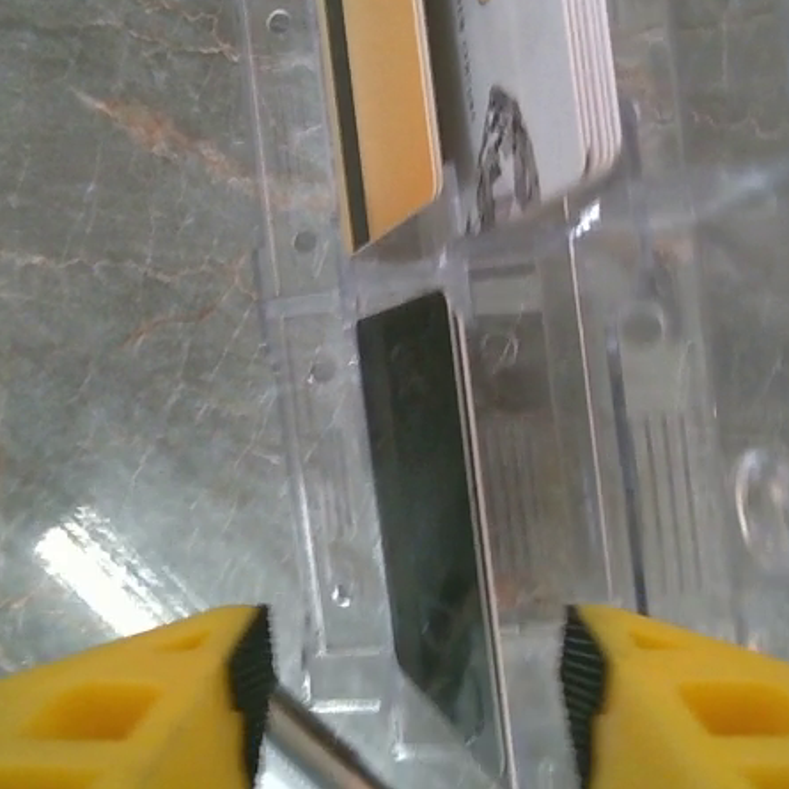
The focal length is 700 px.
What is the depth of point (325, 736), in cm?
19.6
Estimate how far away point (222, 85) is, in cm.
19.6
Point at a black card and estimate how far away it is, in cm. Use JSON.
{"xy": [426, 543], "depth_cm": 13.7}
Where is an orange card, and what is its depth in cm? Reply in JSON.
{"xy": [382, 100], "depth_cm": 13.5}
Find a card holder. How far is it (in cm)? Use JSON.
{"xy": [692, 401], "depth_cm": 18.4}
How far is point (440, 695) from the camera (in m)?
0.138
